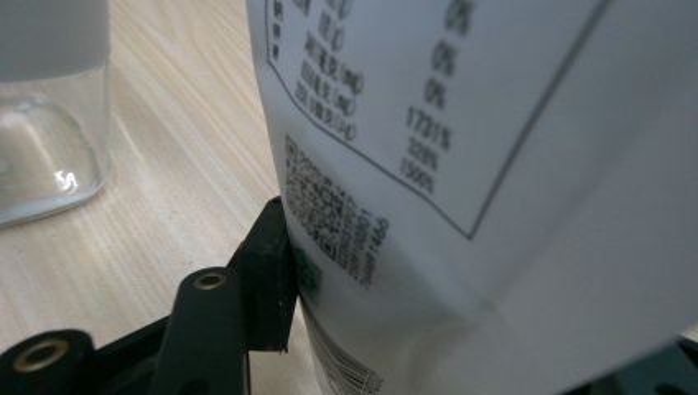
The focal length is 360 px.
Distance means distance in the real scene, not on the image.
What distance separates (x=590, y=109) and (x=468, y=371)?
1.85 inches

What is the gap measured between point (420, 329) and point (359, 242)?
0.020 metres

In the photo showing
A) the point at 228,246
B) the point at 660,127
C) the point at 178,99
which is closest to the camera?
the point at 660,127

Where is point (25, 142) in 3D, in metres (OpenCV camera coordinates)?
(-0.142, -0.024, 0.156)

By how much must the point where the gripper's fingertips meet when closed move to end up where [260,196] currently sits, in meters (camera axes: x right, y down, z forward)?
(-0.057, -0.007, 0.086)

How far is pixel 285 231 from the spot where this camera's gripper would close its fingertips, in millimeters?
34

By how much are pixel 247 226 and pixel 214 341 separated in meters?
0.124

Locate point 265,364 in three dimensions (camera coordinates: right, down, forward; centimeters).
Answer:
(-3.4, 6.8, 14.5)

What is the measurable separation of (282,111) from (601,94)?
47 mm

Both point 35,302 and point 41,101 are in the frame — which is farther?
point 41,101

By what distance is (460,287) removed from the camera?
55mm

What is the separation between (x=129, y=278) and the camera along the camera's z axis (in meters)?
0.141

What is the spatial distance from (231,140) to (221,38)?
4.48 inches

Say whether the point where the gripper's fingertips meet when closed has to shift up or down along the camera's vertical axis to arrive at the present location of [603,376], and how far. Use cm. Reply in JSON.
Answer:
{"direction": "down", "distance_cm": 2.2}

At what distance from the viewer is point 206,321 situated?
66mm

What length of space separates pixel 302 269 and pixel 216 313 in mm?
23

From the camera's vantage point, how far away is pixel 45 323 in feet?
0.397

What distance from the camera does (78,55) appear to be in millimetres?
103

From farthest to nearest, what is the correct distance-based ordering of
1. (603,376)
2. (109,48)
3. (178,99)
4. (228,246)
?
(178,99), (228,246), (109,48), (603,376)

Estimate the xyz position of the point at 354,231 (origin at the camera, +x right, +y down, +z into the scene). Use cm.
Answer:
(0.1, 0.6, 6.4)

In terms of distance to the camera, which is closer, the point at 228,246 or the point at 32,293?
the point at 32,293

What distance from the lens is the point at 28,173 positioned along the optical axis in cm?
14.7

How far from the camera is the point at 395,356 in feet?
0.244

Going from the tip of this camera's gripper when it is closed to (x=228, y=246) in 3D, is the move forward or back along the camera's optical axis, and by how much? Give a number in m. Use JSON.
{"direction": "forward", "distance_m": 0.058}

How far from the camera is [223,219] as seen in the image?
0.178 metres

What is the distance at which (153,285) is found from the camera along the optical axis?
0.144m
